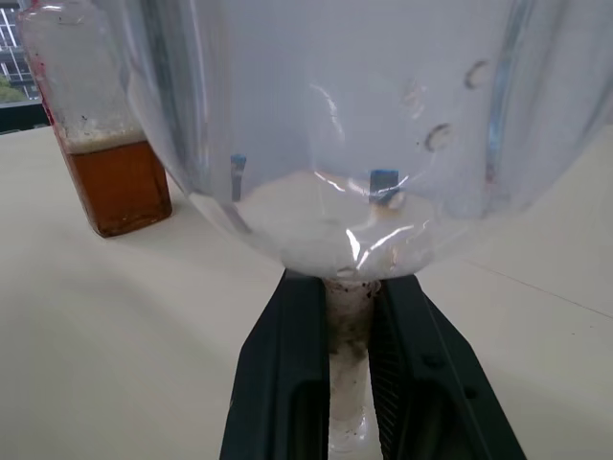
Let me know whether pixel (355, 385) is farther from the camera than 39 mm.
Yes.

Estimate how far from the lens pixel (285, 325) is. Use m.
0.066 m.

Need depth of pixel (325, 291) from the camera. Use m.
0.073 m.

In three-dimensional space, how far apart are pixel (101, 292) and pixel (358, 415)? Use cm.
16.7 cm.

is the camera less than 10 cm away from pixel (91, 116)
No.

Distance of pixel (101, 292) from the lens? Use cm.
20.8 cm.

